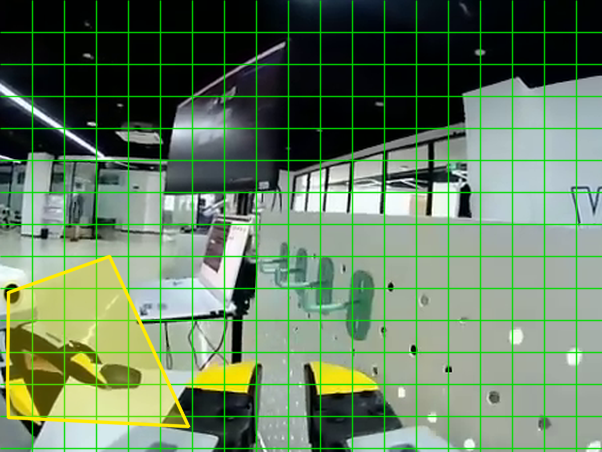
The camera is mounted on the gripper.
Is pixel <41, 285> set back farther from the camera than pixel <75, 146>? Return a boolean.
false

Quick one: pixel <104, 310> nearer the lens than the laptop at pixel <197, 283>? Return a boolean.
false

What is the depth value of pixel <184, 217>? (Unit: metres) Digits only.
5.01

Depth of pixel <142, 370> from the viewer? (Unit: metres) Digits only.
0.49

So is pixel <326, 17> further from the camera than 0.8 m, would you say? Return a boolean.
true

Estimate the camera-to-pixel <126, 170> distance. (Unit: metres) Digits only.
4.70

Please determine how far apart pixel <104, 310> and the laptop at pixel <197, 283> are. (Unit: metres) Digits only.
2.49

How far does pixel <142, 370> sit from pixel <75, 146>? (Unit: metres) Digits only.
6.03

